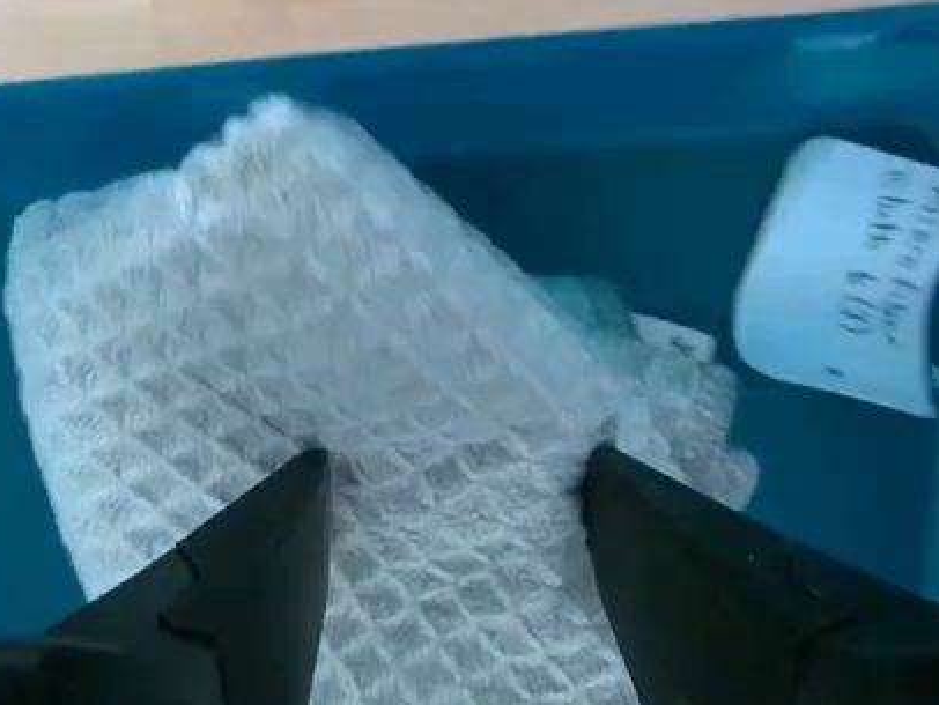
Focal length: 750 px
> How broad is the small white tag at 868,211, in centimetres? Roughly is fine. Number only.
3
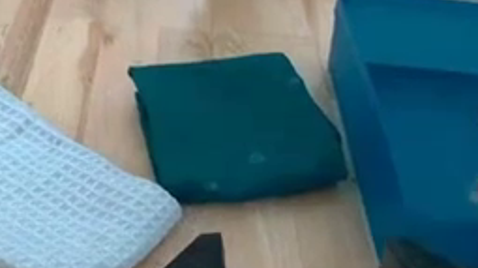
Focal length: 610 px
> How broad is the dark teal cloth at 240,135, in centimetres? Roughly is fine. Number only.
13
